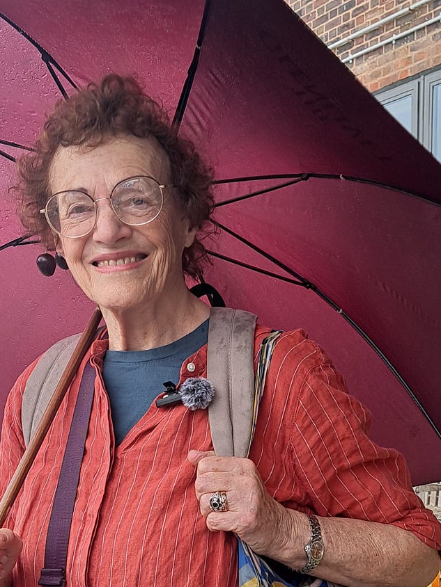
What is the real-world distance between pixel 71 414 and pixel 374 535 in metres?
0.58

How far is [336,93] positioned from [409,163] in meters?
0.26

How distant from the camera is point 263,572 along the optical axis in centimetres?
126

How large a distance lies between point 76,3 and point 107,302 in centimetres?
51

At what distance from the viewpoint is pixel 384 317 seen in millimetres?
2024

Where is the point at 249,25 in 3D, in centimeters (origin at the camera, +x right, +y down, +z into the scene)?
(5, -46, 160)

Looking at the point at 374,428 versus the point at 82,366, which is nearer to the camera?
the point at 82,366

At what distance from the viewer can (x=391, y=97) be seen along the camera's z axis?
811 centimetres

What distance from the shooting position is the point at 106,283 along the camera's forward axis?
1.53m

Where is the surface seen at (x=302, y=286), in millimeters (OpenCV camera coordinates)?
(183, -11, 1999)

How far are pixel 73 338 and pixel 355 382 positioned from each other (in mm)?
732

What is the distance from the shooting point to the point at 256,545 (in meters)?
1.24

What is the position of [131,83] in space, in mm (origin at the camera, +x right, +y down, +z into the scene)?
(-159, -368, 1620)

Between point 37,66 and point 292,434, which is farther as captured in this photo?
point 37,66

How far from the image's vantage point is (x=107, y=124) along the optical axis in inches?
62.1

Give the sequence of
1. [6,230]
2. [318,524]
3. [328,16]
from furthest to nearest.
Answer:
[328,16] > [6,230] > [318,524]

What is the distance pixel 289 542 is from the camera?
4.12 feet

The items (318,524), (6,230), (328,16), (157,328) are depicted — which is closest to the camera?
(318,524)

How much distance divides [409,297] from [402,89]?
629 cm

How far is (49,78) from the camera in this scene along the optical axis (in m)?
1.79

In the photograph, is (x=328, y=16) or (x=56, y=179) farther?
(x=328, y=16)

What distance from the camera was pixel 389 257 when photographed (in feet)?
6.57

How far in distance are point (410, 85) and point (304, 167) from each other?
6.37 metres
